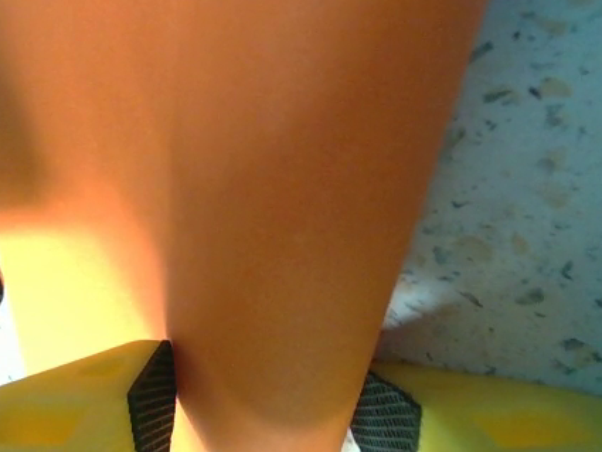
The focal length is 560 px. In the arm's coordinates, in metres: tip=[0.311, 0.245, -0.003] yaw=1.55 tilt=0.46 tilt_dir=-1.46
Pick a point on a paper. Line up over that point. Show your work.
Paper: pixel (225, 68)
Where the gripper would land: (278, 366)
Gap right in the picture ≈ -0.008 m
Gap up in the picture ≈ 0.051 m
Picture right, in the arm's axes = (cos(yaw), sin(yaw)) = (cos(1.55), sin(1.55)) = (0.021, 1.000)
Picture up, in the arm's axes = (-sin(yaw), cos(yaw)) = (-1.000, 0.021)
Move = gap right × picture right + gap up × picture up = -0.008 × (0.021, 1.000) + 0.051 × (-1.000, 0.021) = (-0.051, -0.007) m
Target = tip + move = (0.311, 0.245) + (-0.051, -0.007) = (0.260, 0.238) m
Distance to move = √((-0.051)² + (-0.007)²) = 0.051 m
Lined up to begin with (within 0.02 m)? 0.051 ≥ 0.02, so no
